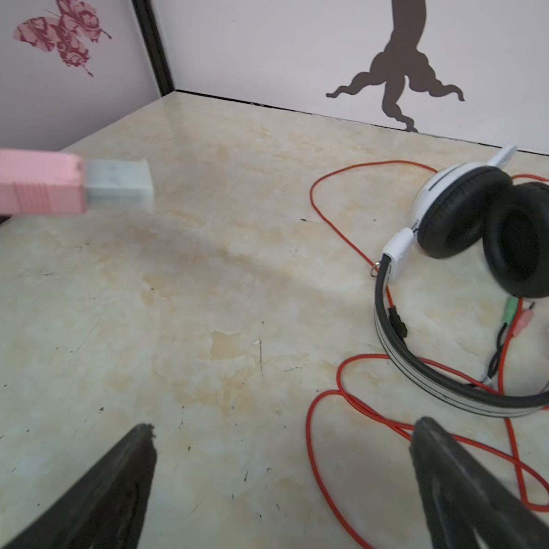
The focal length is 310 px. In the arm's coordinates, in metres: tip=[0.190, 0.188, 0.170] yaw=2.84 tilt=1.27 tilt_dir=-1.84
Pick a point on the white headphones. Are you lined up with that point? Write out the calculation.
White headphones: at (537, 225)
Spot straight below the gripper: (302, 526)
Error right in the picture ≈ 0.211 m
Error up in the picture ≈ 0.169 m
Picture right, in the arm's axes = (cos(yaw), sin(yaw)) = (cos(2.84), sin(2.84)) = (-0.955, 0.297)
Picture up, in the arm's axes = (-sin(yaw), cos(yaw)) = (-0.297, -0.955)
Move = error right × picture right + error up × picture up = 0.211 × (-0.955, 0.297) + 0.169 × (-0.297, -0.955) = (-0.252, -0.099) m
New position = tip + move = (0.190, 0.188) + (-0.252, -0.099) = (-0.062, 0.089) m
Length of the move = √((-0.252)² + (-0.099)²) = 0.271 m
Lined up (within 0.02 m)? 0.271 ≥ 0.02, so no
